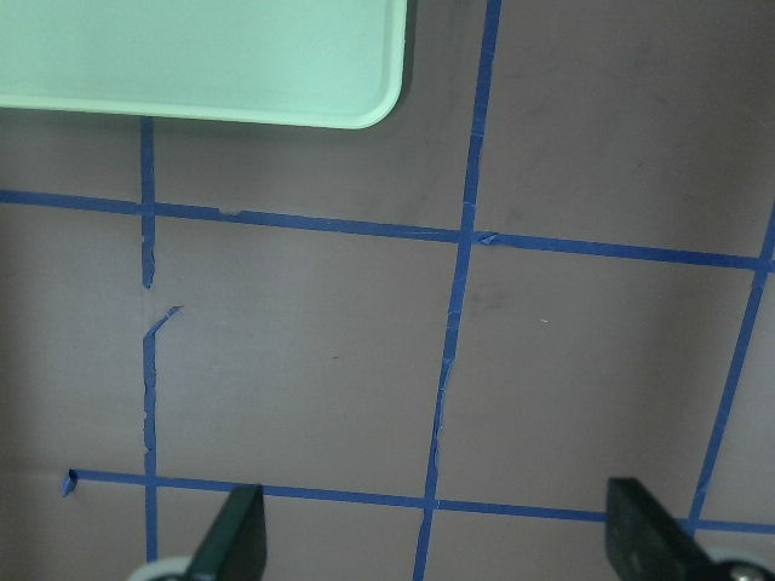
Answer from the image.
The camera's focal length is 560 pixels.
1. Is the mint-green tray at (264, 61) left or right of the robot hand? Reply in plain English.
From what I can see, left.
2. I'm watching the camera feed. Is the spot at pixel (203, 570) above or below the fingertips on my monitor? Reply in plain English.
In the camera image, the spot at pixel (203, 570) is below the fingertips.
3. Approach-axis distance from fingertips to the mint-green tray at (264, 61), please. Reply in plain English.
Looks like 25.9 cm.
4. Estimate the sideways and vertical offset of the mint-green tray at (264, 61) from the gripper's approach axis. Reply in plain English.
The gripper should go 10.3 cm left and 19.6 cm up.
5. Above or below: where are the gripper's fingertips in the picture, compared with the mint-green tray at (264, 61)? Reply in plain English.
In the picture, the gripper's fingertips are below the mint-green tray at (264, 61).
